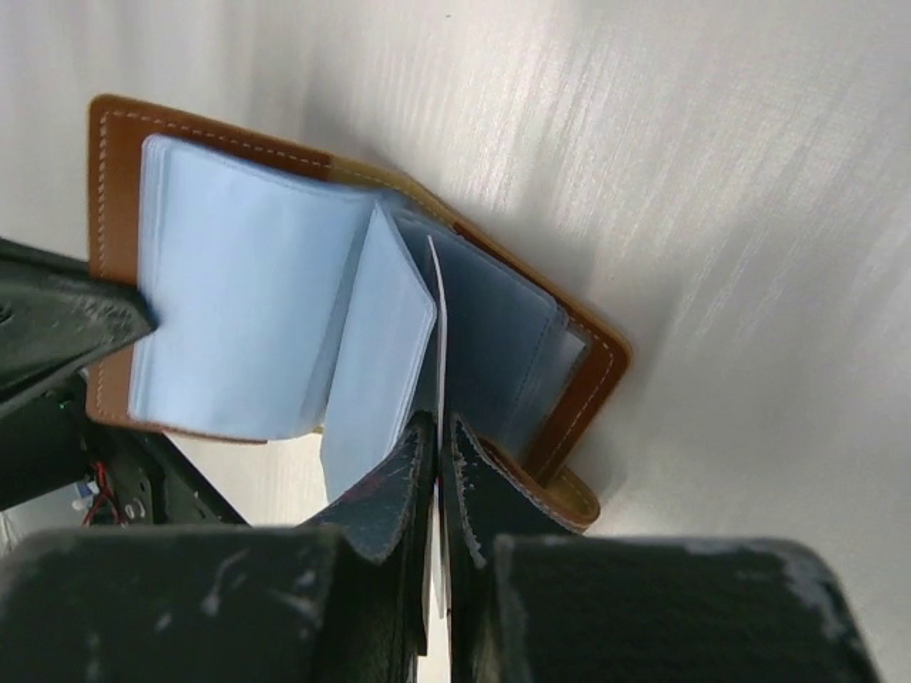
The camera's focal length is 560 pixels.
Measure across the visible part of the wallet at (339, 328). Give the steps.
Real span: about 14.3 cm
Edge pixels: (90, 258), (602, 403)
Span in the image = sqrt((602 - 90)^2 + (403 - 258)^2) = 532 px
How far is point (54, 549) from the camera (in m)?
0.033
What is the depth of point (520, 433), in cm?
15.4
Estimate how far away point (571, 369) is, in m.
0.139
